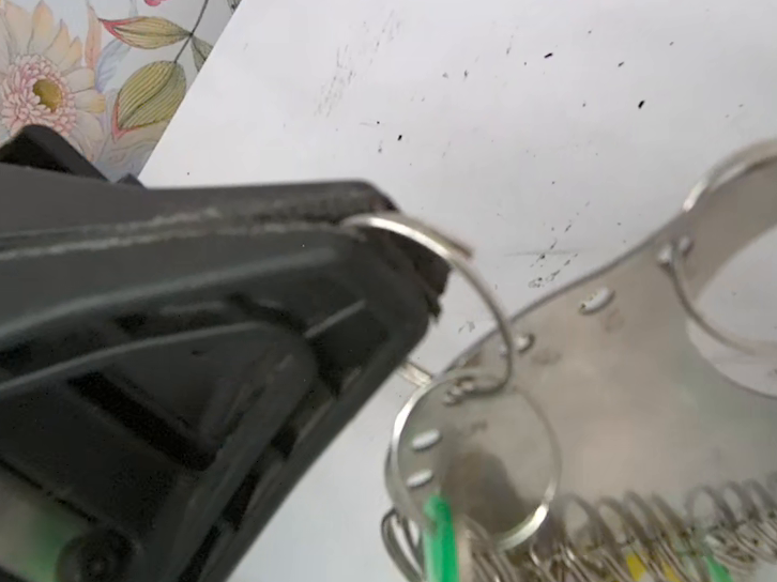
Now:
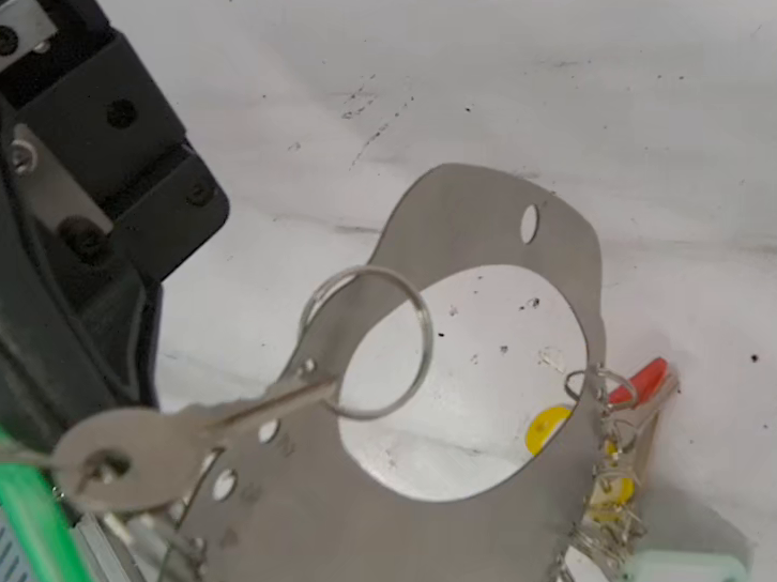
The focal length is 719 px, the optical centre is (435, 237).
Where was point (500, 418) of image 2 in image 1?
out of view
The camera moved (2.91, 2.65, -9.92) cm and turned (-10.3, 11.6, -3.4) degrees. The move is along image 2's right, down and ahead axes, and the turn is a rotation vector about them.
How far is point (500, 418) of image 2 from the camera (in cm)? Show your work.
In image 1: out of view, so can't triangulate
Estimated depth ≈ 31.0 cm
